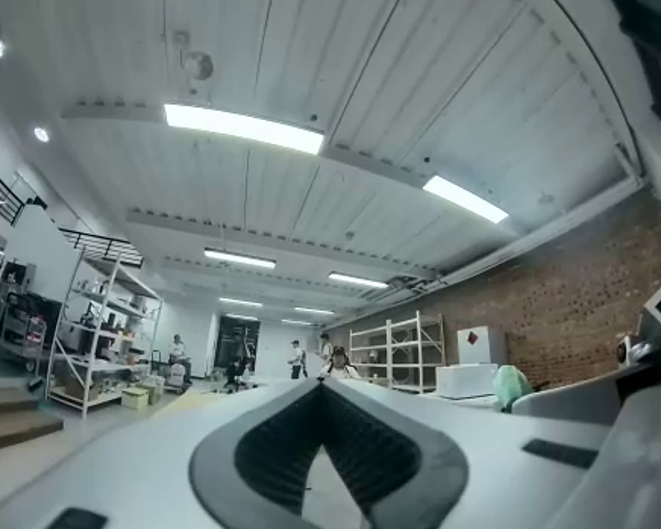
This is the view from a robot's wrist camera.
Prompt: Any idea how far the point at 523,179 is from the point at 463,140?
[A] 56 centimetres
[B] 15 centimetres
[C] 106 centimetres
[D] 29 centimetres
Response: [C] 106 centimetres

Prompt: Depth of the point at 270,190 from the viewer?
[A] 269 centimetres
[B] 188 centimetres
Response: [A] 269 centimetres

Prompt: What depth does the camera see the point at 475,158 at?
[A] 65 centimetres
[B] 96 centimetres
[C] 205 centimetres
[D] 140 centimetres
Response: [C] 205 centimetres

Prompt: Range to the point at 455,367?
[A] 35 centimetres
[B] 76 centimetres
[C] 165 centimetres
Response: [C] 165 centimetres

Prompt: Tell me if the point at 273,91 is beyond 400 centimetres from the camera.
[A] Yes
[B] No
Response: [B] No

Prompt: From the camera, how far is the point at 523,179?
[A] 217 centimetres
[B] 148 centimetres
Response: [A] 217 centimetres

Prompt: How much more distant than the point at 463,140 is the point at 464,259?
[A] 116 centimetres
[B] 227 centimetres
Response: [B] 227 centimetres

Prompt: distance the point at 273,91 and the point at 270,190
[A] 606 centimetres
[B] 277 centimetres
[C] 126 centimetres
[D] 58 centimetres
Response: [C] 126 centimetres

